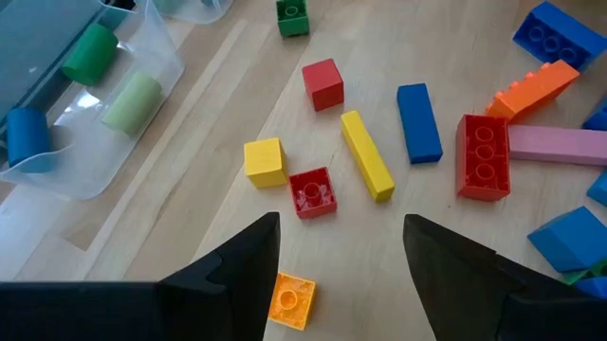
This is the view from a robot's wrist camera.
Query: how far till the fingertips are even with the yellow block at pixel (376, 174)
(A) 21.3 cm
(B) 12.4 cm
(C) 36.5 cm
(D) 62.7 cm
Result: (B)
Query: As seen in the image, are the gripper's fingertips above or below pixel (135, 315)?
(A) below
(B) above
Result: (B)
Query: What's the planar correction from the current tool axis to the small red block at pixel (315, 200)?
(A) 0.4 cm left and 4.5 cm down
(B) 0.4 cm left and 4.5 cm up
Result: (A)
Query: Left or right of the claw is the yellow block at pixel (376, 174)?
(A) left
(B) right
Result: (B)
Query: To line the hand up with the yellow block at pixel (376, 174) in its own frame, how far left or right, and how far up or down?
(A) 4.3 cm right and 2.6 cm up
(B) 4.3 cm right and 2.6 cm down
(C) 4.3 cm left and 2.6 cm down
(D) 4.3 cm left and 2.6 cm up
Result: (B)
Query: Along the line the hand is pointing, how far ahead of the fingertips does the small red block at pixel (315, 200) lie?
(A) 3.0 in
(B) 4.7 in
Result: (B)
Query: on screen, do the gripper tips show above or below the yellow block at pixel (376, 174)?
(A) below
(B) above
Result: (A)
